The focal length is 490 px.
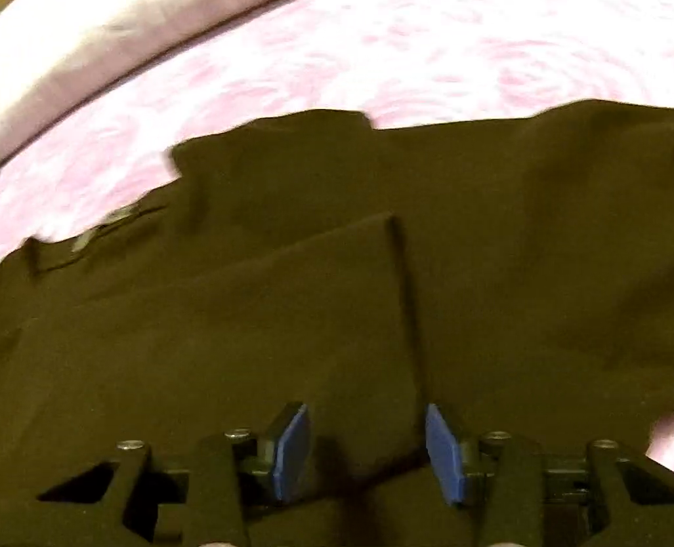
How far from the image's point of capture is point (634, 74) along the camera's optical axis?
219mm

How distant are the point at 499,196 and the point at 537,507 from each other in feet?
0.456

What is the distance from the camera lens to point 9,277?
0.941 feet

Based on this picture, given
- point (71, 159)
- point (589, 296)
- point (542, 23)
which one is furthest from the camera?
point (71, 159)

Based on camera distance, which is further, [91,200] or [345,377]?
[91,200]

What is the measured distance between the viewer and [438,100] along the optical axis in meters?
0.259

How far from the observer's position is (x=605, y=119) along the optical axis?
0.186m

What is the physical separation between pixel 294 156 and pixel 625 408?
0.190m

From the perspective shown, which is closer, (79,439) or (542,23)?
(79,439)

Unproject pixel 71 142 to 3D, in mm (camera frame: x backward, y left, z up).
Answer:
(-462, 286, 145)

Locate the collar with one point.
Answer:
[104,231]

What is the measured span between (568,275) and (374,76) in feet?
0.646

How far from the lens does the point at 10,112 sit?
0.501 metres

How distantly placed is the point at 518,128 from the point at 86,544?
0.215m

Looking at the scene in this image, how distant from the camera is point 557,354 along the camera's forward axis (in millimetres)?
143

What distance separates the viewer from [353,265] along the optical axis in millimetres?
184

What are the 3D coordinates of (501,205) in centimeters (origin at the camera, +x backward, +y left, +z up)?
(-17.9, -6.3, 2.7)

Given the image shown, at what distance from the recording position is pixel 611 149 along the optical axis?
17.8 cm
